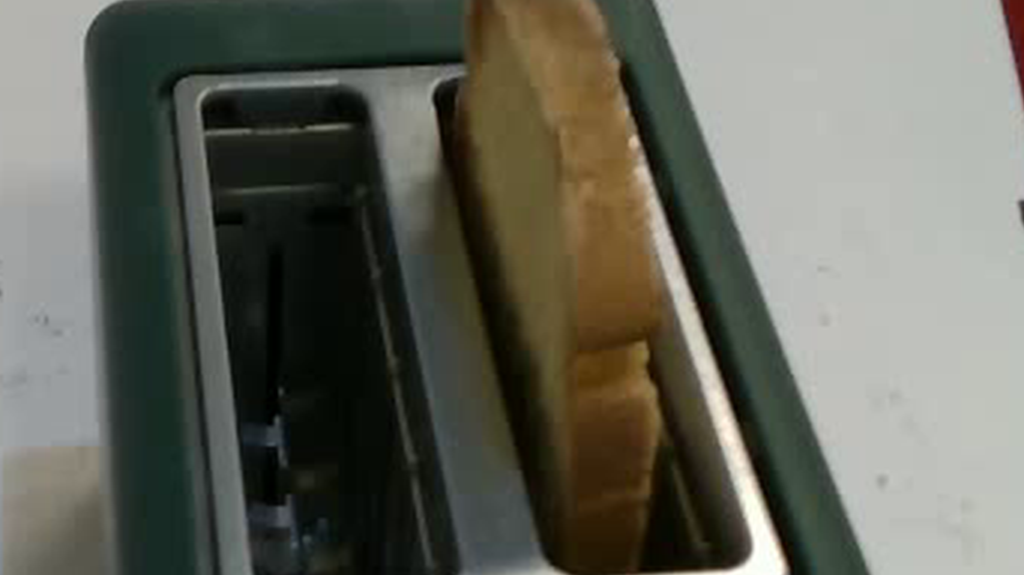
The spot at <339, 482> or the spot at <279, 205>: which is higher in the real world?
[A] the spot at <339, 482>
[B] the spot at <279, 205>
B
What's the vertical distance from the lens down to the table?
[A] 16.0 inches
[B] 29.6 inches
A
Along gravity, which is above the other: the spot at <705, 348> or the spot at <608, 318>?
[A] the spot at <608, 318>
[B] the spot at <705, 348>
A
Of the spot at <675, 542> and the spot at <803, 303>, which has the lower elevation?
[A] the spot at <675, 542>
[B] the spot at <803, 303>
B
